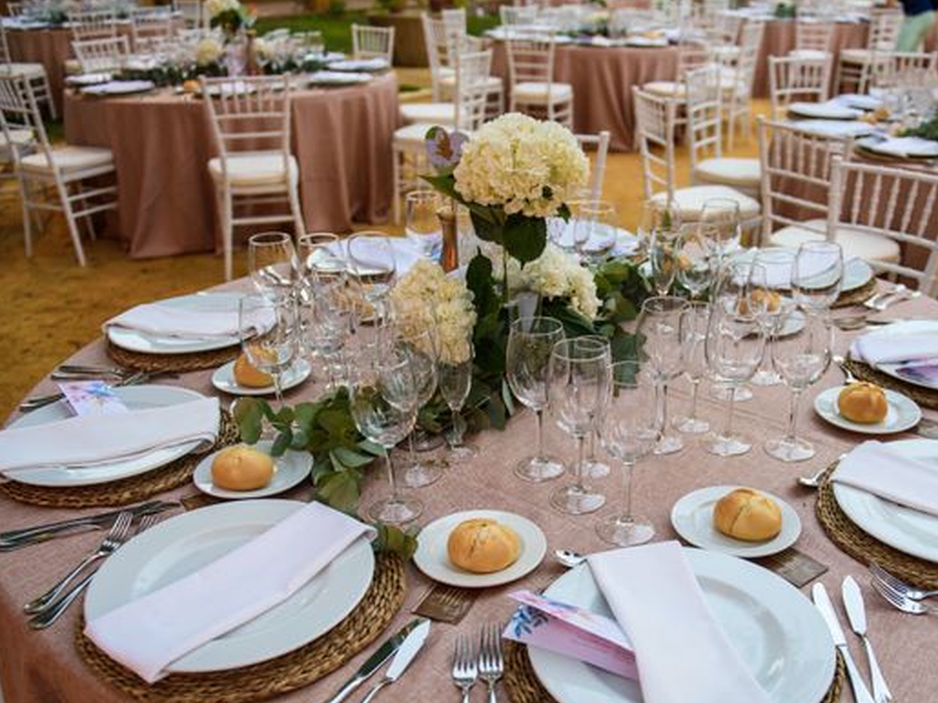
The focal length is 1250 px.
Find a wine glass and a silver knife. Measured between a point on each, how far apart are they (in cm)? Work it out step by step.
Wine glass: pixel (629, 445), depth ~ 138.1 cm
Silver knife: pixel (345, 691), depth ~ 119.4 cm
Gap across the image ~ 36.7 cm
Depth gap = 138.1 - 119.4 = 18.7 cm
Straight-line distance = sqrt(gap across the image**2 + depth gap**2) = sqrt(36.7**2 + 18.7**2) = 41.2 cm
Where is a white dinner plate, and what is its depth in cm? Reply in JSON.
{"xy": [744, 621], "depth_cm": 125.4}
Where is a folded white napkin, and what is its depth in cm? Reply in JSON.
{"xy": [226, 590], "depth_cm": 129.1}
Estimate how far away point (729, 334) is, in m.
1.566
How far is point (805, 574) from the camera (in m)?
1.362
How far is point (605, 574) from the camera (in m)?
1.294
